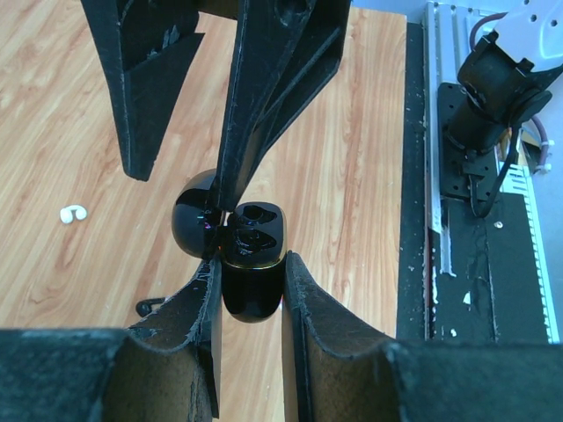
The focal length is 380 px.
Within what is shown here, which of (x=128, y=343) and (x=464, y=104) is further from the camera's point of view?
(x=464, y=104)

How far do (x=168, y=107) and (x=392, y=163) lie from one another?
0.395 meters

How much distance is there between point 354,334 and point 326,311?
0.015 meters

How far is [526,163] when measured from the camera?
52.4 cm

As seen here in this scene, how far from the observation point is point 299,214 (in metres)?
0.454

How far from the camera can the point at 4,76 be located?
52.1 centimetres

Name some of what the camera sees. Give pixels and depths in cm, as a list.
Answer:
- glossy black charging case (254, 280): 12.0 cm

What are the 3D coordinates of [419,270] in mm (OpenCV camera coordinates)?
(154, 67, 437)

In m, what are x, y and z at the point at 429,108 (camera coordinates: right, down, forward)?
(0.211, -0.147, 0.557)

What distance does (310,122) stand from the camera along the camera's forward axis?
52.7cm

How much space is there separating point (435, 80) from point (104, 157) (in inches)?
19.26

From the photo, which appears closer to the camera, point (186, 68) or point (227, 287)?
point (227, 287)

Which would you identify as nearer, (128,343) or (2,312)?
(128,343)

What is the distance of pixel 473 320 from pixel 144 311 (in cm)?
34.1

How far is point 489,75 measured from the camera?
1.365 ft

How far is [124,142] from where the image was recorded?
0.460 ft

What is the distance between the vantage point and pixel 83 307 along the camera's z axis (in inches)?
14.82

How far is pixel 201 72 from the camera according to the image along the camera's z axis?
1.827 ft
